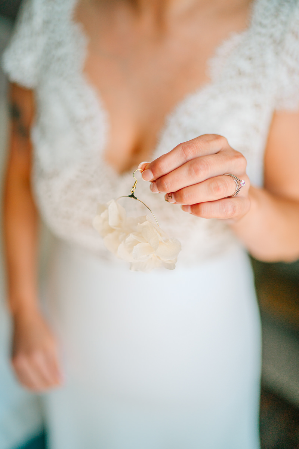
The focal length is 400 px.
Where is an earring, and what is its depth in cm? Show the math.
Position in the image: (135, 236)
Edge pixels: (98, 205), (173, 268)
Span in pixels = √((173 - 98)² + (268 - 205)²) = 98 px
Actual span ≈ 6.6 cm
Distance from the camera = focal length · actual span / span in pixels = 400 · 6.6 / 98 = 26.9 cm
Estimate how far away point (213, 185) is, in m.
0.255
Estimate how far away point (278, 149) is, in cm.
37.9
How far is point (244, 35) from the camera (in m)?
0.381
